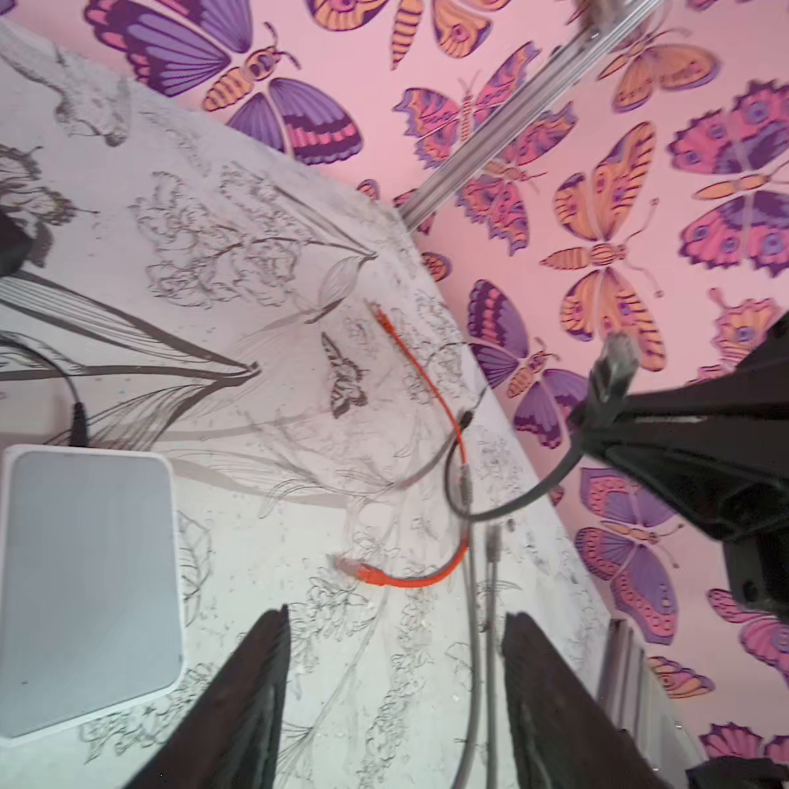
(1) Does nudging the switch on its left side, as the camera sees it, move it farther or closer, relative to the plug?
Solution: Closer.
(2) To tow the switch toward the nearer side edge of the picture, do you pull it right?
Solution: No.
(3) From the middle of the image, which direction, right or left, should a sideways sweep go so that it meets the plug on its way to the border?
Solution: Right.
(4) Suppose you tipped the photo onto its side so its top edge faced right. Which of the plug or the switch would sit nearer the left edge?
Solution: The switch.
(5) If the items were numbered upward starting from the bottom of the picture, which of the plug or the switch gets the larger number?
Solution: The plug.
